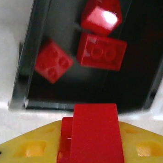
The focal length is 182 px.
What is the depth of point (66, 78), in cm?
21.1
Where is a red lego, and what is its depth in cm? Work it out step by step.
Position in the image: (96, 128)
Edges: (60, 138), (121, 138)
Span in pixels = 121 - 60 = 61 px
Real span ≈ 2.4 cm
Depth = focal length · real span / span in pixels = 182 · 2.4 / 61 = 7.2 cm
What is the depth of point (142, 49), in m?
0.179
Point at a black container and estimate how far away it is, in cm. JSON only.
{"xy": [34, 34], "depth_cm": 11.1}
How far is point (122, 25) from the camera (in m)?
0.213
